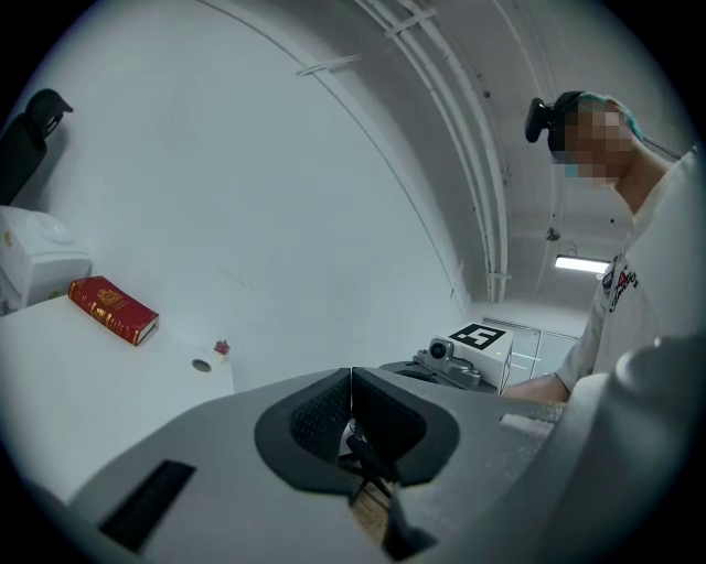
How far away from the viewer does point (x=405, y=285) sit?

4.2 feet

Guess how far point (x=448, y=175) is from the lens.

5.4 feet

What's the distance to point (x=242, y=403) from the camera position?

0.2 feet

Which is at less depth: point (x=407, y=257) or point (x=249, y=269)?

point (x=249, y=269)

So how far away from us is point (x=226, y=197) in this picture?

1.6 feet

